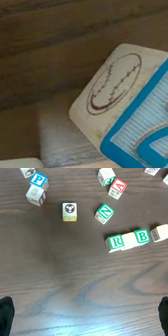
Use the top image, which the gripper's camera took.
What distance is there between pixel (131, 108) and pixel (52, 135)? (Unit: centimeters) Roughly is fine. About 4 cm
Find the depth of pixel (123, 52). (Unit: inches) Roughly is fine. About 4 in
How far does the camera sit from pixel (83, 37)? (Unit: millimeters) About 111 mm
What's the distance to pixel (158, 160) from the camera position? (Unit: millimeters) About 90 mm
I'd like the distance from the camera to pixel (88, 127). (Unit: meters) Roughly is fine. About 0.09 m
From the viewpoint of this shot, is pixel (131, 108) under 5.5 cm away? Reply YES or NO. NO
